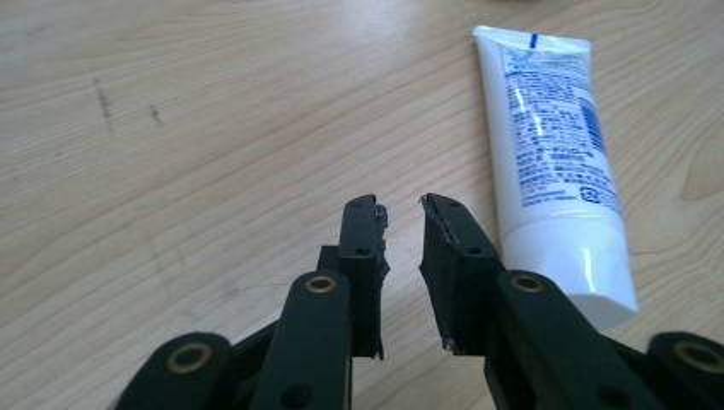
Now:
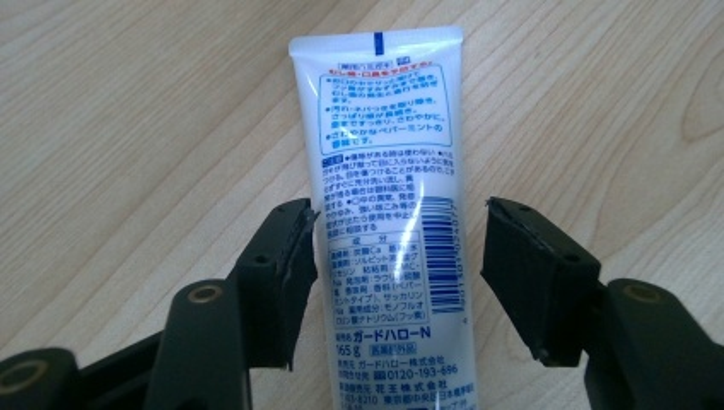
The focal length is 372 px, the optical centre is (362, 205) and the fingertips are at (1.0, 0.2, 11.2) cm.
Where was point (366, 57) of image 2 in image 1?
[524, 47]
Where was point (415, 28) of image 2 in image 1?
[560, 36]
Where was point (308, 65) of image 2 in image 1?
[489, 41]
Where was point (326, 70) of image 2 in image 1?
[502, 44]
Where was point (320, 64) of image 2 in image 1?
[496, 41]
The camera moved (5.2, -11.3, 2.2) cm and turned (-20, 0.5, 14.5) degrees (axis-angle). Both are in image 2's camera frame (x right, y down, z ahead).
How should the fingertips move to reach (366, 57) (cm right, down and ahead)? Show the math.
In image 1: (524, 47)
Lens distortion: small
Corrected for the turn = (524, 47) rotated by (20, -0.5, -14.5) degrees = (489, -191)
Parallax in y = -191 - 57 = -248 px
Pixels from centre = -191 - 205 = -396 px
Depth = (focal length × move down - pixels from centre × move ahead) / parallax = (372 × (-11.3) - (-396) × 2.2) / (-248) = (-4203.6 - (-871.2)) / (-248) = -3332.4 / (-248) = 13.4 cm
Right of the camera = (x - centre x) × depth / focal length = (366 - 362) × 13.4 / 372 = 0.1 cm
Down from the camera = (y - centre y) × depth / focal length = (57 - 205) × 13.4 / 372 = -5.3 cm
From the fingertips = (right, down, depth) - fingertips = (0.1, -5.3, 13.4) - (1.0, 0.2, 11.2) = (-0.9, -5.5, 2.2) cm
Between the fingers? no
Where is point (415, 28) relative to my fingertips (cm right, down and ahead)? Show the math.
In image 1: (560, 36)
Lens distortion: small
Corrected for the turn = (560, 36) rotated by (20, -0.5, -14.5) degrees = (533, -222)
Parallax in y = -222 - 28 = -250 px
Pixels from centre = -222 - 205 = -427 px
Depth = (focal length × move down - pixels from centre × move ahead) / parallax = (372 × (-11.3) - (-427) × 2.2) / (-250) = (-4203.6 - (-939.4)) / (-250) = -3264.2 / (-250) = 13.1 cm
Right of the camera = (x - centre x) × depth / focal length = (415 - 362) × 13.1 / 372 = 1.9 cm
Down from the camera = (y - centre y) × depth / focal length = (28 - 205) × 13.1 / 372 = -6.2 cm
From the fingertips = (right, down, depth) - fingertips = (1.9, -6.2, 13.1) - (1.0, 0.2, 11.2) = (0.9, -6.4, 1.9) cm
Between the fingers? no
